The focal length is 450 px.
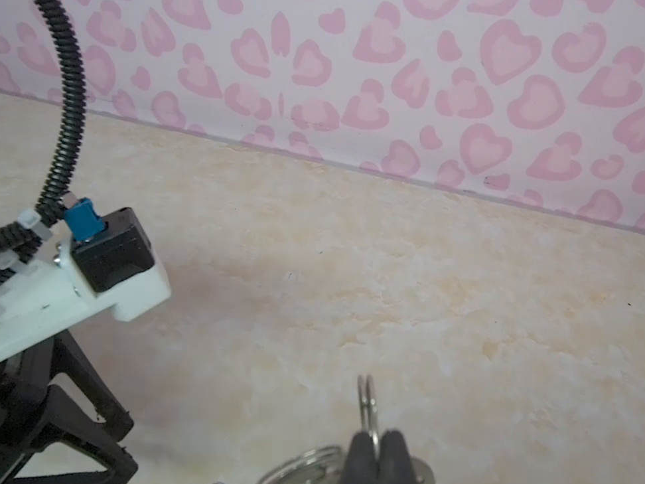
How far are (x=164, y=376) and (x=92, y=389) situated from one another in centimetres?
12.3

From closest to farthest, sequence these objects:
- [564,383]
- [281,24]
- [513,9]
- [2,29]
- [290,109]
[564,383], [513,9], [281,24], [290,109], [2,29]

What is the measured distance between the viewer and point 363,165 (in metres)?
0.685

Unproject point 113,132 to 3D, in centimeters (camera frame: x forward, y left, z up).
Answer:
(70.3, 31.1, 15.7)

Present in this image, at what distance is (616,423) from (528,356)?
88mm

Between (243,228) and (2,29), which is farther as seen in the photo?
(2,29)

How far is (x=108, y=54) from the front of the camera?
708mm

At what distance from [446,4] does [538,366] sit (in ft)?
1.312

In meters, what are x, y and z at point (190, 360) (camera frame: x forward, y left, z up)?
(0.430, 0.116, -0.099)

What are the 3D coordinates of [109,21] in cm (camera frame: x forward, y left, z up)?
(67.4, 30.9, 30.6)

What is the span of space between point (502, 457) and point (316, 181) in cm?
39.2

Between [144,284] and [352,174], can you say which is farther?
[352,174]

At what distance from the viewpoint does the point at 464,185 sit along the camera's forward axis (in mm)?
650

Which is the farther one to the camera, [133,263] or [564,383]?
[564,383]

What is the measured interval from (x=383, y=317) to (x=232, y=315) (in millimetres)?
152

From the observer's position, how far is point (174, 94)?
2.346ft

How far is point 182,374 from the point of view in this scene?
42.0 cm

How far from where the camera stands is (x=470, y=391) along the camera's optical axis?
408 mm

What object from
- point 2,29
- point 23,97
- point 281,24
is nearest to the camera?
point 281,24

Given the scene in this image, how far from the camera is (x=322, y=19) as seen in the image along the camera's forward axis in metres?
0.572

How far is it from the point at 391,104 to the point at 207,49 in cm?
27.8

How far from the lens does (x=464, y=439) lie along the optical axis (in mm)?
378

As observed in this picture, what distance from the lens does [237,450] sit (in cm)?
37.5
